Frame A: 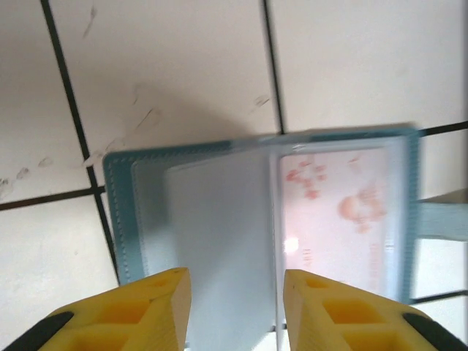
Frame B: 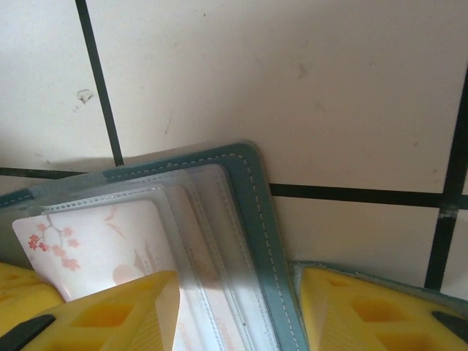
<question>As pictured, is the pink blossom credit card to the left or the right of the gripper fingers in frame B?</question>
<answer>Left</answer>
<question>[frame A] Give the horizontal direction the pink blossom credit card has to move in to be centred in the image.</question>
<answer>Left</answer>
